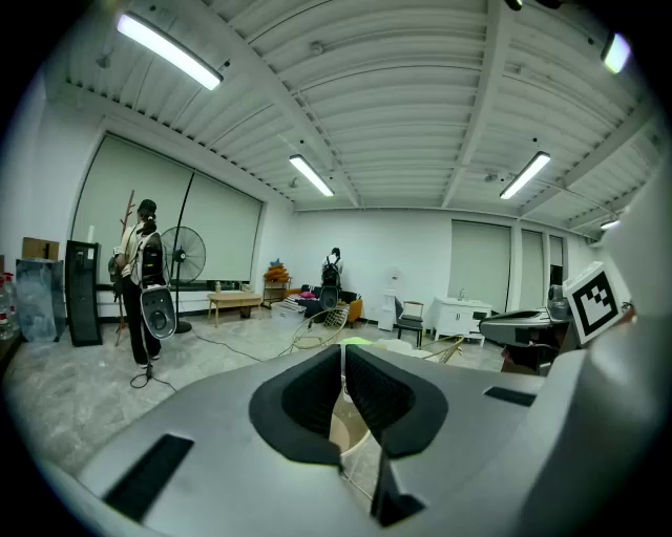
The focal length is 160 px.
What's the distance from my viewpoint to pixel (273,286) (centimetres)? Roughly 376 cm.
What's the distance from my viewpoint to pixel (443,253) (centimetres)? Roughly 289 cm.
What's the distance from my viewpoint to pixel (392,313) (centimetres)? Roughly 294 cm.
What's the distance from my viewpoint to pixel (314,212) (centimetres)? Roughly 397 cm.
